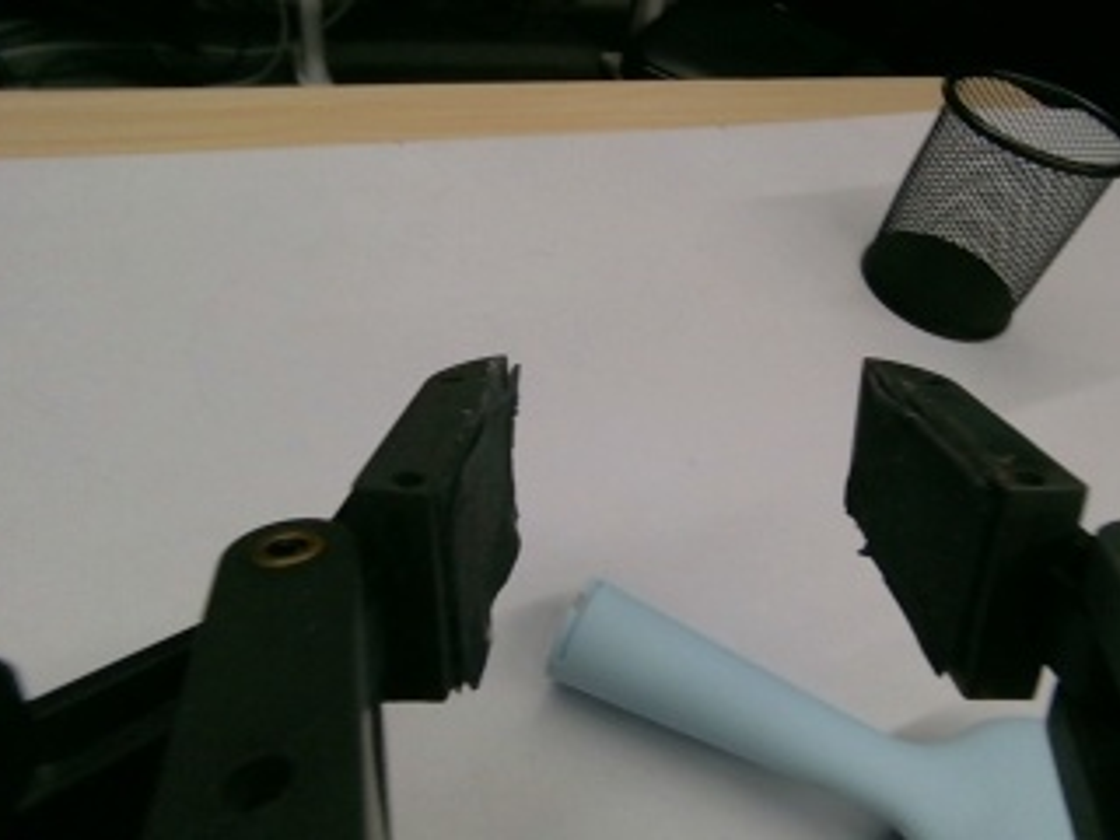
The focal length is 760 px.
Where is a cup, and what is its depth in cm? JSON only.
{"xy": [1027, 152], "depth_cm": 30.7}
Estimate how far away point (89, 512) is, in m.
0.221
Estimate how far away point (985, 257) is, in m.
0.345
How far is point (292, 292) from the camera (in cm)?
29.9
